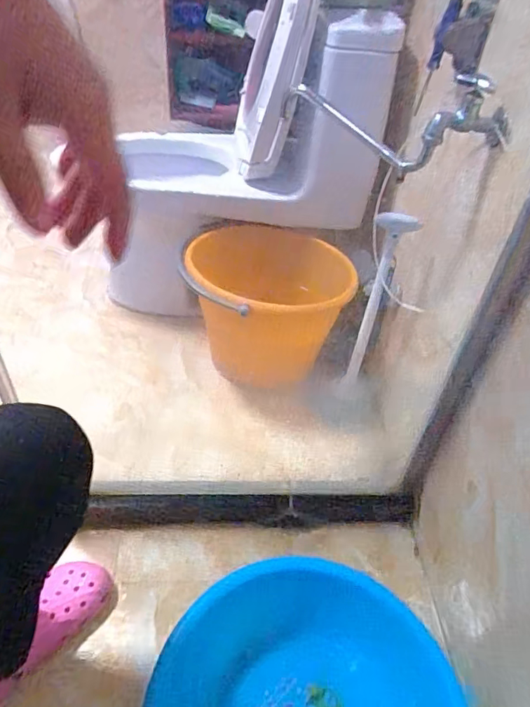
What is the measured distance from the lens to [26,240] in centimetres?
126.6

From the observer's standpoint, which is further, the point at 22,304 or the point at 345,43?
the point at 22,304

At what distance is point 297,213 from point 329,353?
0.997 ft

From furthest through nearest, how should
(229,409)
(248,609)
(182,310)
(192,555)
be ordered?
(182,310) → (229,409) → (192,555) → (248,609)

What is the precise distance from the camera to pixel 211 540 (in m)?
0.812

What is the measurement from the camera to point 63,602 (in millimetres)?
680

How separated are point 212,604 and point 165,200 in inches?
28.82

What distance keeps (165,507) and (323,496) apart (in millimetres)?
271

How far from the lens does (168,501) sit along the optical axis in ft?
2.659

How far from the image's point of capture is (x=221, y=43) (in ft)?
4.139

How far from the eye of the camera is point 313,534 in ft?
2.735

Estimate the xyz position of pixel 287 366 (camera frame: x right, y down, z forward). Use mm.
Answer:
(50, 29, 1082)

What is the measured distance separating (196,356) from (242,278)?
0.212 m

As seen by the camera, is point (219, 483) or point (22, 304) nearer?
point (219, 483)

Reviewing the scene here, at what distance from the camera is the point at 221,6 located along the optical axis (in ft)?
4.677

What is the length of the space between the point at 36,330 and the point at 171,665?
0.785 meters

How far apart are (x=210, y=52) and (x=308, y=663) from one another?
1.413m

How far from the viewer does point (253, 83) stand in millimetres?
1212

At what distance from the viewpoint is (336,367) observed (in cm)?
104.4

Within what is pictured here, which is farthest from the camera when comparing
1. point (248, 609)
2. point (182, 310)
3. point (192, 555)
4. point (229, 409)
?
point (182, 310)

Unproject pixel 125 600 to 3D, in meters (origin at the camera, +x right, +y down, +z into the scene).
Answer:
(-0.209, 0.368, 0.720)

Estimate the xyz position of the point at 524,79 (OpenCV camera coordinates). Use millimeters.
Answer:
(323, -341, 602)

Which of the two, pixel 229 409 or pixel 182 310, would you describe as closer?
pixel 229 409
